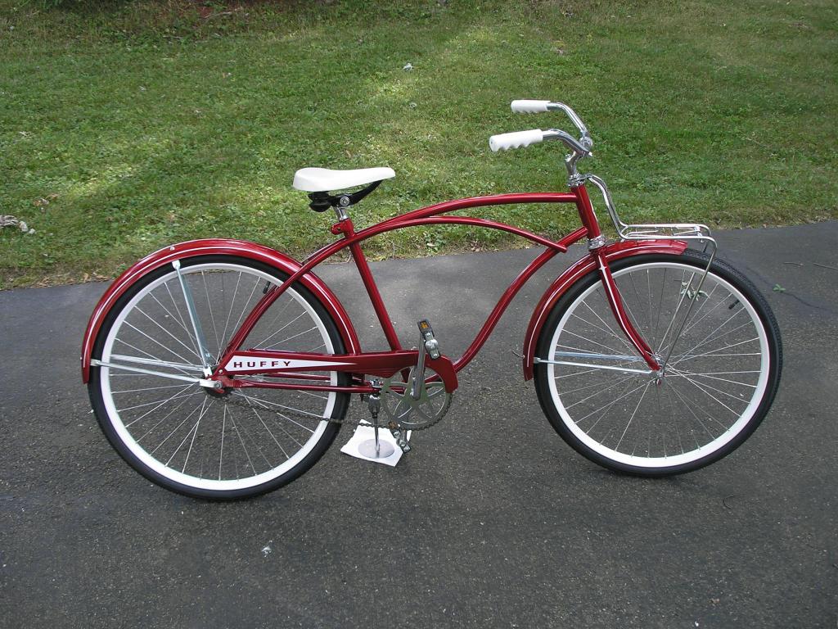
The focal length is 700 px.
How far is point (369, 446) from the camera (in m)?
2.971
